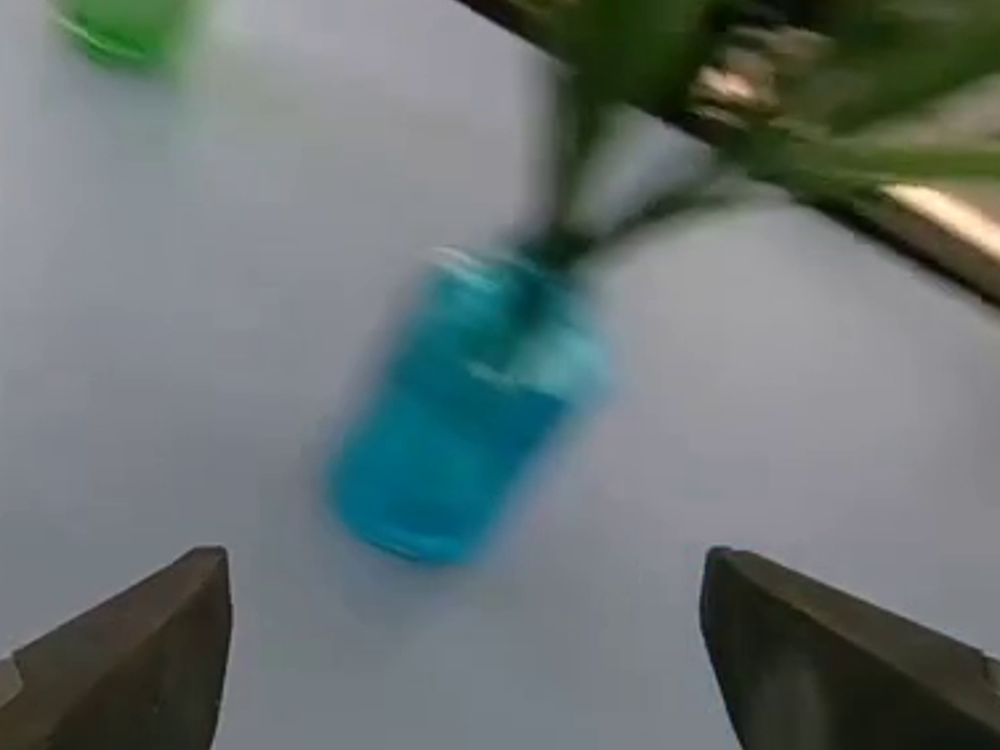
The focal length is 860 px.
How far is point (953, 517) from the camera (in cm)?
41.5
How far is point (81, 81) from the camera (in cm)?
39.8
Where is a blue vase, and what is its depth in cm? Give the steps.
Position in the image: (496, 373)
Opposite edges: (386, 366), (546, 450)
Size in the image = √((546 - 386)² + (450 - 366)²) = 181 px
True size ≈ 5.5 cm
Distance = focal length × true size / size in the image = 860 × 5.5 / 181 = 26.1 cm
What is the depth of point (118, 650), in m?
0.08
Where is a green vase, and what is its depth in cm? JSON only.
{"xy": [110, 1], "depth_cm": 39.0}
